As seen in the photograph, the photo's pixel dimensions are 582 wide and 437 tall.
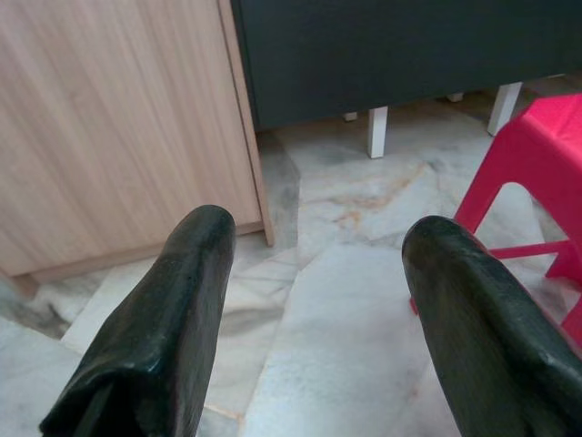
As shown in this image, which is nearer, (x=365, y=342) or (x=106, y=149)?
(x=106, y=149)

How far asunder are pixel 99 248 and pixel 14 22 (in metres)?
0.439

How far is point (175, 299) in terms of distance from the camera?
0.206 feet

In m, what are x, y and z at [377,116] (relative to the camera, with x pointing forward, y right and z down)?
(1.035, 0.236, -0.280)

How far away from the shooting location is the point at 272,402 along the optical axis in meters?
0.639

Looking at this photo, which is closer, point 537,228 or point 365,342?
point 365,342

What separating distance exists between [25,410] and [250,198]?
56.2 centimetres

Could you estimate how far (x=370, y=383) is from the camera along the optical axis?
25.53 inches

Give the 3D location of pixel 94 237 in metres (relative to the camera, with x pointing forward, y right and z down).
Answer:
(0.761, -0.410, 0.041)

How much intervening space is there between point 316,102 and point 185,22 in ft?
1.272

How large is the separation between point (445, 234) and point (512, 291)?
0.070 ft

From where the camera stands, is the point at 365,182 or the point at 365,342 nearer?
the point at 365,342

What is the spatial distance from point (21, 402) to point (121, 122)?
1.781 feet

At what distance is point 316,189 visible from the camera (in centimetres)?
105.5

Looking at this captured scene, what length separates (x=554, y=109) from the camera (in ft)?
1.357

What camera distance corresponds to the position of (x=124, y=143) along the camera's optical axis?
2.096 feet

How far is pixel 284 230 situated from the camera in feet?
3.091

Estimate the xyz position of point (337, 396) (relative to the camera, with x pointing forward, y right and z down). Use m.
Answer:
(0.638, 0.077, 0.309)

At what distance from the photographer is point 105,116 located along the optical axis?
0.600 meters

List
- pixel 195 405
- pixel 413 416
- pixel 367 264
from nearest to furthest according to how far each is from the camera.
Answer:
pixel 195 405 → pixel 413 416 → pixel 367 264

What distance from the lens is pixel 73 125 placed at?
1.965 feet

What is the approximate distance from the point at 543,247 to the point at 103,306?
3.002 ft

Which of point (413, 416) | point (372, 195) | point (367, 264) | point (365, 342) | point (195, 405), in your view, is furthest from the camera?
point (372, 195)
